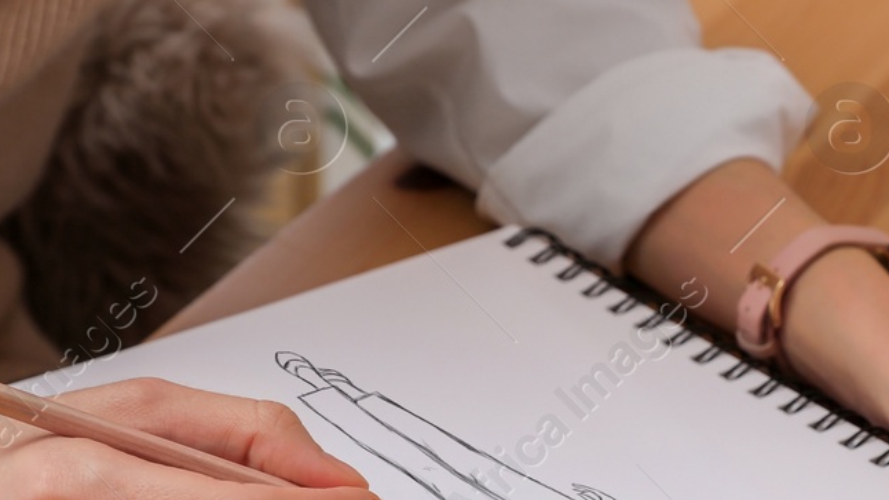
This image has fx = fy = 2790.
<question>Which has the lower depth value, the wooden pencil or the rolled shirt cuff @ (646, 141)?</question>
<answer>The wooden pencil</answer>
